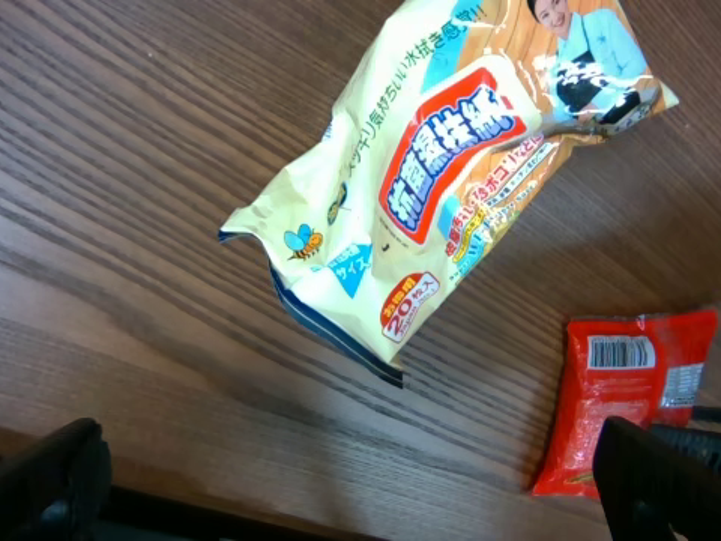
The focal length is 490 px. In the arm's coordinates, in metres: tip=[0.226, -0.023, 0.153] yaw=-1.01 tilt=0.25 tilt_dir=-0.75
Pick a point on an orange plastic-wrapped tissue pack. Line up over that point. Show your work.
Orange plastic-wrapped tissue pack: at (496, 81)
Where the gripper would land: (280, 241)
Offset right in the picture: about 0.094 m
Offset up in the picture: about 0.064 m
Picture right, in the arm's axes = (cos(yaw), sin(yaw)) = (cos(-1.01), sin(-1.01)) = (0.532, -0.847)
Picture up, in the arm's axes = (-sin(yaw), cos(yaw)) = (0.847, 0.532)
Move = offset right * picture right + offset up * picture up = 0.094 * (0.532, -0.847) + 0.064 * (0.847, 0.532) = (0.104, -0.046) m
Goal = tip + move = (0.226, -0.023) + (0.104, -0.046) = (0.330, -0.069) m
Distance to move = sqrt(0.104^2 + (-0.046)^2) = 0.114 m
Already lined up (within 0.02 m)? 0.114 >= 0.02, so no
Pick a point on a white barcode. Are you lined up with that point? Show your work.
White barcode: at (616, 352)
Where the gripper would land: (280, 241)
Offset right in the picture: about 0.220 m
Offset up in the picture: about -0.103 m
Picture right, in the arm's axes = (cos(yaw), sin(yaw)) = (cos(-1.01), sin(-1.01)) = (0.532, -0.847)
Picture up, in the arm's axes = (-sin(yaw), cos(yaw)) = (0.847, 0.532)
Move = offset right * picture right + offset up * picture up = 0.220 * (0.532, -0.847) + (-0.103) * (0.847, 0.532) = (0.030, -0.241) m
Goal = tip + move = (0.226, -0.023) + (0.030, -0.241) = (0.256, -0.264) m
Distance to move = sqrt(0.030^2 + (-0.241)^2) = 0.243 m
Lined up (within 0.02 m)? 0.243 >= 0.02, so no
